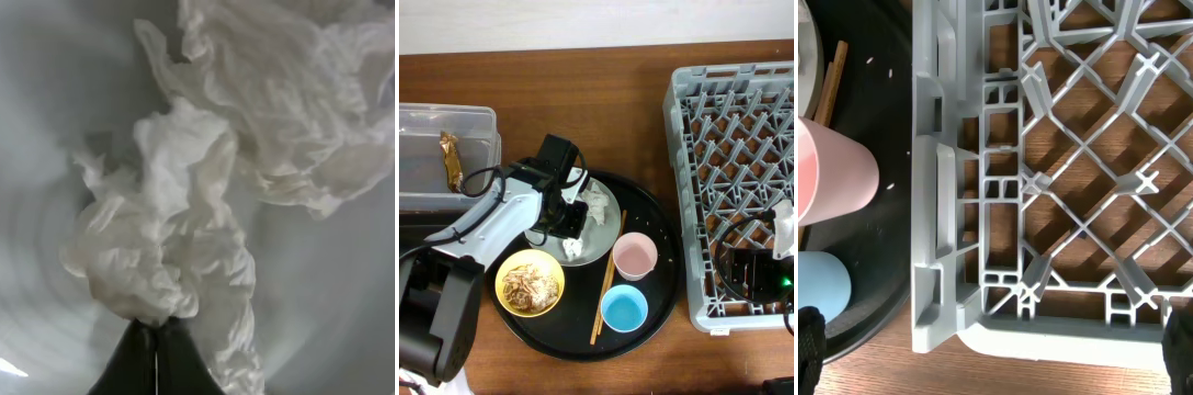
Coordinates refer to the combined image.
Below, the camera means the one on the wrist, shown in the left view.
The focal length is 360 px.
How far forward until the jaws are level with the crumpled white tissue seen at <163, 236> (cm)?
About 1 cm
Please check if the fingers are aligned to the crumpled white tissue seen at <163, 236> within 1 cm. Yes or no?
No
